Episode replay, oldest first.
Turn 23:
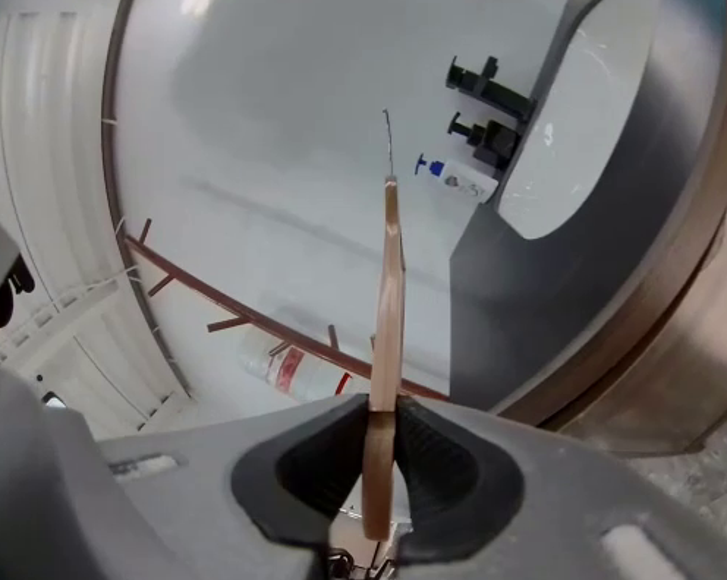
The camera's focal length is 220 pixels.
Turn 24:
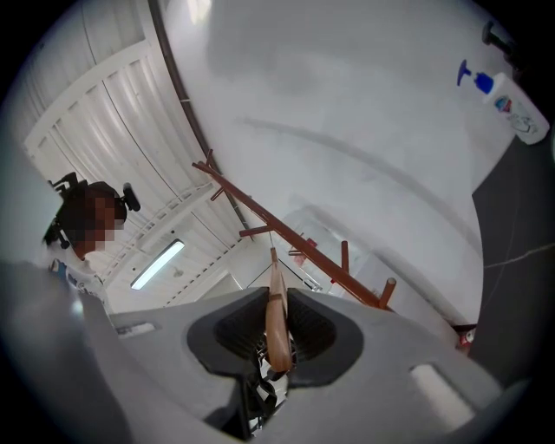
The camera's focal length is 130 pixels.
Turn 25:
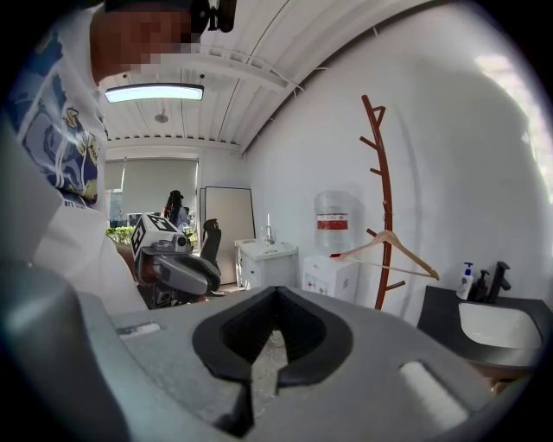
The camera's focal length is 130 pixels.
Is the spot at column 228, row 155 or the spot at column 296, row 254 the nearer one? the spot at column 296, row 254
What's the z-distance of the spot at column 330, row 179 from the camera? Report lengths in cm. approximately 101.4cm
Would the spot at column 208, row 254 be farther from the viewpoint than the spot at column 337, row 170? yes
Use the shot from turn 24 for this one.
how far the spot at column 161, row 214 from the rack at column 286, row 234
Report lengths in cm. approximately 209.2cm
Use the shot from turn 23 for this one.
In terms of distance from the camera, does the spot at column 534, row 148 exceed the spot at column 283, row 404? no
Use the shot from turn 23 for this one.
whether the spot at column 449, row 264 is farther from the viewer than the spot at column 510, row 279 yes
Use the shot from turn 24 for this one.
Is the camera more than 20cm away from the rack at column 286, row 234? yes
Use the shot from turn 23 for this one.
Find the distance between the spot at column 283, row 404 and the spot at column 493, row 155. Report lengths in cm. approximately 179.5cm
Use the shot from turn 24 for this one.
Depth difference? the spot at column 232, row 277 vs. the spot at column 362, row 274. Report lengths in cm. approximately 253.1cm
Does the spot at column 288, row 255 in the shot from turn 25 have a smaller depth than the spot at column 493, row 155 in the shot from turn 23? no
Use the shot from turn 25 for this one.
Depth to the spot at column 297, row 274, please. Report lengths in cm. approximately 139.0cm
